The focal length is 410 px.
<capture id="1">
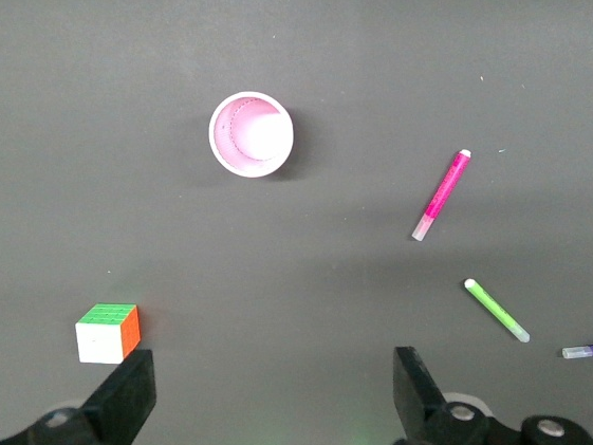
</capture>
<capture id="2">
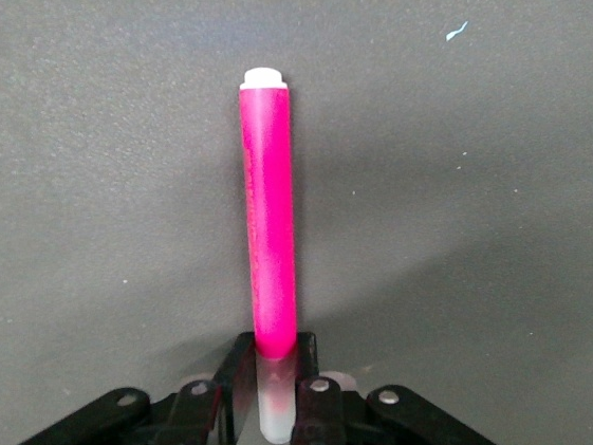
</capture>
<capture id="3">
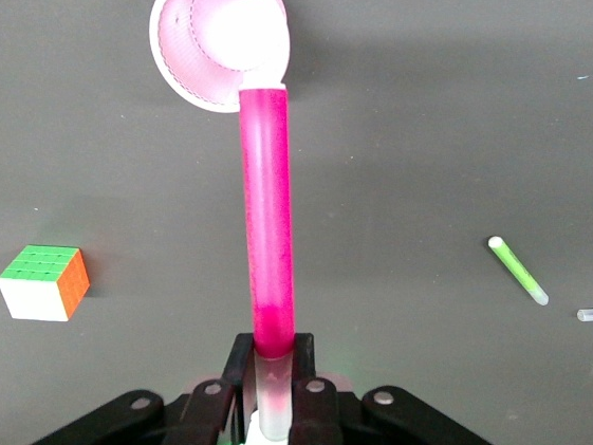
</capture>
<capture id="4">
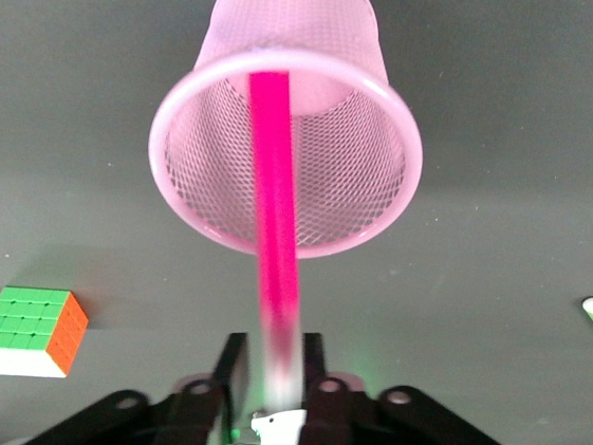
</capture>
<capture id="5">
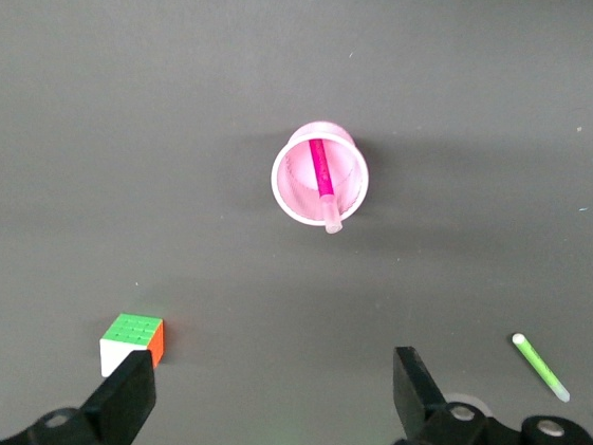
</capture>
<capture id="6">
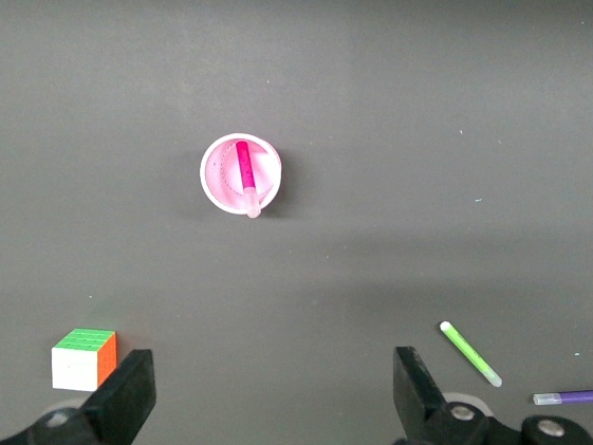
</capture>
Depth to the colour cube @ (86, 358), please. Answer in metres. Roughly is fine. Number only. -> 0.55
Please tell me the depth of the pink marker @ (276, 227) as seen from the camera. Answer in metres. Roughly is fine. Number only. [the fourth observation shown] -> 0.12
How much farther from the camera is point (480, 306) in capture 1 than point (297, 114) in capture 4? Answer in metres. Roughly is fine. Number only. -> 0.37
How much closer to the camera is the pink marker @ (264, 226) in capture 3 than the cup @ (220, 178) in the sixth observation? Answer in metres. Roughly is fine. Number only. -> 0.40
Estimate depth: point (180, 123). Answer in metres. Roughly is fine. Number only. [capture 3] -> 0.39
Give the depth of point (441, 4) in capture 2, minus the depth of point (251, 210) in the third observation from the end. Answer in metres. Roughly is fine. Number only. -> -0.03
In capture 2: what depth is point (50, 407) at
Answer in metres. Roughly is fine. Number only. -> 0.16
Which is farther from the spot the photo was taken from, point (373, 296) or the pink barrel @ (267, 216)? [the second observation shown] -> point (373, 296)
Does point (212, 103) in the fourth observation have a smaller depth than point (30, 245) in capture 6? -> Yes.
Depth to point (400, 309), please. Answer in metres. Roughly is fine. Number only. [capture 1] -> 0.59
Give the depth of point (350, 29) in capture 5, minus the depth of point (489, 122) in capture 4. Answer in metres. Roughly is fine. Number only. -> 0.19
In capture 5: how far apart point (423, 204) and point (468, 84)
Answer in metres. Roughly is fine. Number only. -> 0.14
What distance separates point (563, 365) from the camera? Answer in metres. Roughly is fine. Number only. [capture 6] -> 0.61
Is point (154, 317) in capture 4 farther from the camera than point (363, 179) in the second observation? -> Yes.
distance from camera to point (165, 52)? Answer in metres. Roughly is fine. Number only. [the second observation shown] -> 0.14
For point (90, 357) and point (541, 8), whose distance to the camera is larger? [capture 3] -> point (90, 357)
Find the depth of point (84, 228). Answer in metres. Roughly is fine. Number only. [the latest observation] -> 0.57
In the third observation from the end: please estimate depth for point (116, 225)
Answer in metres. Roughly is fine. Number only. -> 0.31
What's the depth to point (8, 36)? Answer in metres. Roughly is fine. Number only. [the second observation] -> 0.13
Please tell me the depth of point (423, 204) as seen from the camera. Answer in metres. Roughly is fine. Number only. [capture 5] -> 0.48
